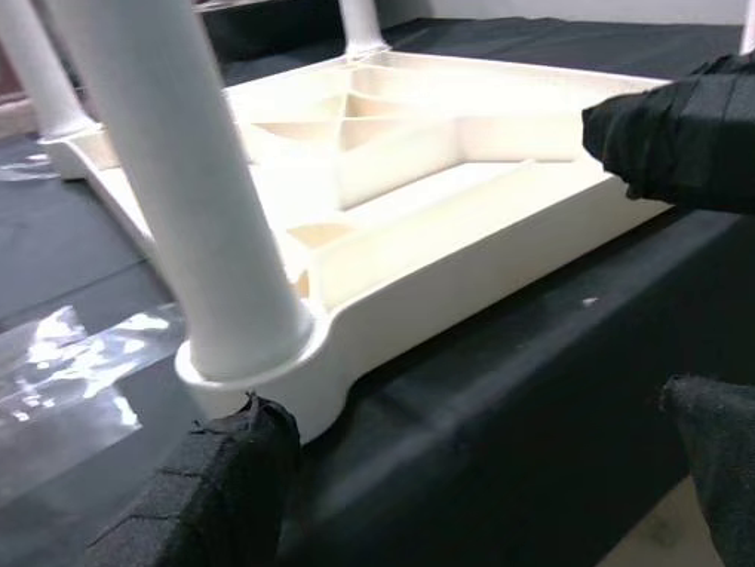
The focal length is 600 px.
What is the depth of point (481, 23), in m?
0.866
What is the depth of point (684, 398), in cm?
10.2
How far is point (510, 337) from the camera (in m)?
0.226
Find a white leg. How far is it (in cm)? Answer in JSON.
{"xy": [267, 321], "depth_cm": 17.3}
